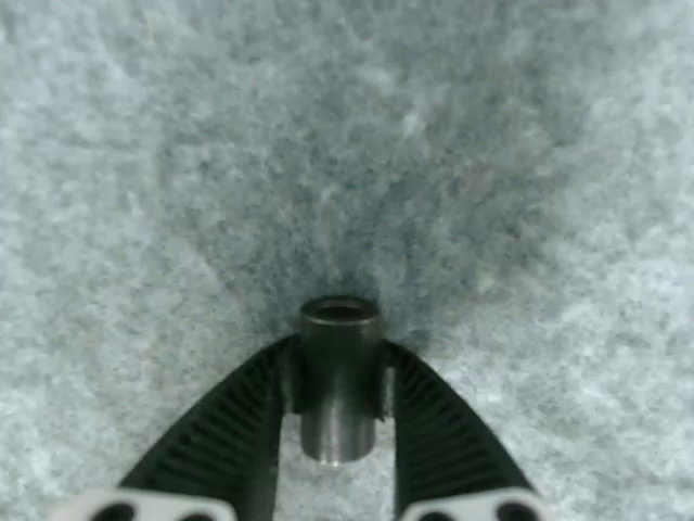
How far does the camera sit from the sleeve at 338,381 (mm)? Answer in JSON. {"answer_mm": 102}
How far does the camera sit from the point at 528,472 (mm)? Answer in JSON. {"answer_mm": 128}
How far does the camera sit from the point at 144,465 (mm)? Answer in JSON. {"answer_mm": 79}
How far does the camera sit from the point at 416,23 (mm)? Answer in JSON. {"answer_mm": 100}
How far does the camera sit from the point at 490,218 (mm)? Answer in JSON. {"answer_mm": 111}
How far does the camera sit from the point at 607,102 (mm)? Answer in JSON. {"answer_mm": 106}
